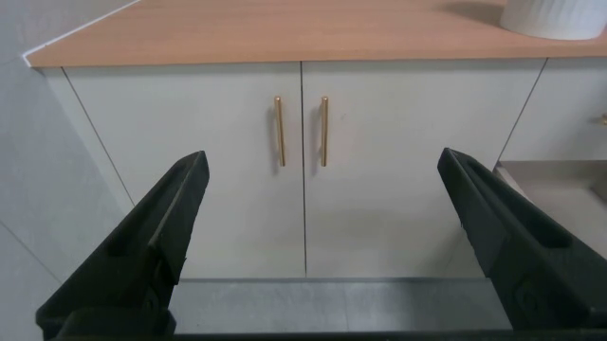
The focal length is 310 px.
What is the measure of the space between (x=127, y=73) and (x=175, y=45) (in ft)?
0.310

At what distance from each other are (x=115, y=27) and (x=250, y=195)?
45.8 centimetres

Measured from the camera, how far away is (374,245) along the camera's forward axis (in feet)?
2.807

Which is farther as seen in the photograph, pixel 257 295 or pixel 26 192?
pixel 257 295

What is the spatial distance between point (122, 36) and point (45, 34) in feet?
0.395

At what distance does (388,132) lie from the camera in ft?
1.989

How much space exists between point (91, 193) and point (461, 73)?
757 mm

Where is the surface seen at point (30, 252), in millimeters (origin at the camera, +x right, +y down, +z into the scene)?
(-446, 127, 503)

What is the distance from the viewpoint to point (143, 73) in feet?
1.715

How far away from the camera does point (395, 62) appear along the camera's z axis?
50.8cm

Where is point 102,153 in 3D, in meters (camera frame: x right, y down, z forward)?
(-0.413, -0.045, 0.639)

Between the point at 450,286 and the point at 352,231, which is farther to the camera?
the point at 450,286

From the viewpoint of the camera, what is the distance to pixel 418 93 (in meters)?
0.549

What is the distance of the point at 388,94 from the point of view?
0.550 m

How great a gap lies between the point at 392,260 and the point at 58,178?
825 mm

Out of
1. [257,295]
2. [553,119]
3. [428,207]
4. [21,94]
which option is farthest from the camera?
[257,295]

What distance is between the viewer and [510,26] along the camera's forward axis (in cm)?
54.5

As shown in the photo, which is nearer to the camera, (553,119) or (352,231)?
(553,119)

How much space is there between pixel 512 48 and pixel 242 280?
0.991 meters

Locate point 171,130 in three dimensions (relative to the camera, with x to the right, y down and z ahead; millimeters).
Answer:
(-253, -88, 601)

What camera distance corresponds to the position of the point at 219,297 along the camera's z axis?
1038 mm

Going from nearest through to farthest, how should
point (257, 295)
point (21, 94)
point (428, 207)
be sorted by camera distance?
1. point (21, 94)
2. point (428, 207)
3. point (257, 295)

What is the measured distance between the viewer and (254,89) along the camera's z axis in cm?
54.3
